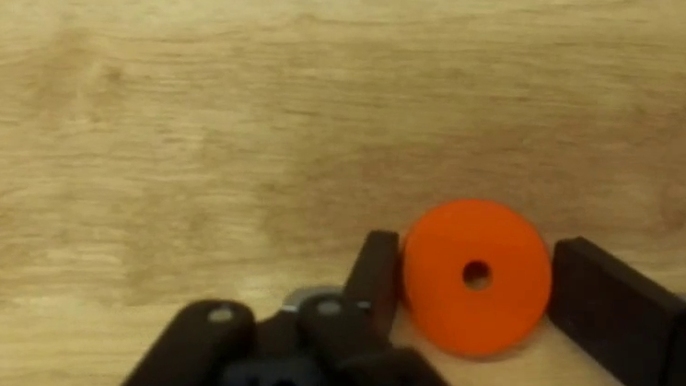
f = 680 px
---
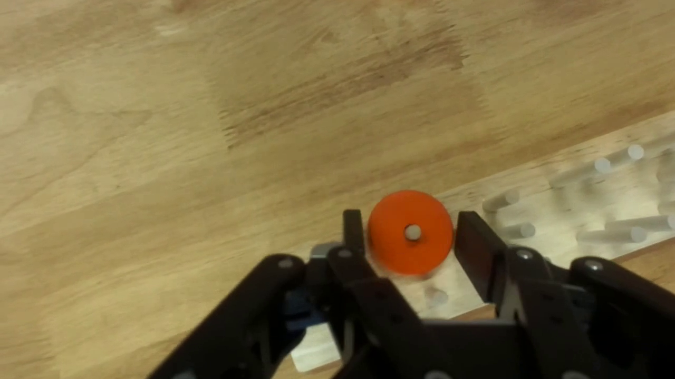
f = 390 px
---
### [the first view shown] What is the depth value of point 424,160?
The camera is 17.4 cm from point 424,160.

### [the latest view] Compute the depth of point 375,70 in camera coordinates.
I'd estimate 20.6 cm.

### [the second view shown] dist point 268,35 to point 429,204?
About 12.7 cm.

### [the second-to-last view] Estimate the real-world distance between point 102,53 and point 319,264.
About 8.3 cm.

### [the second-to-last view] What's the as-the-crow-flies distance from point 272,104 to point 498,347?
My estimate is 8.4 cm.

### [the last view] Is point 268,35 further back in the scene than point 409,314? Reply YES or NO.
YES

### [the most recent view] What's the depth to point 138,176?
It's 19.8 cm away.

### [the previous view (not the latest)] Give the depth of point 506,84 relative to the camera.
I'd estimate 17.7 cm.

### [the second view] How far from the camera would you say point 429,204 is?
That's 16.8 cm.

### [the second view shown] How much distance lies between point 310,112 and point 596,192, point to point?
14.6 cm

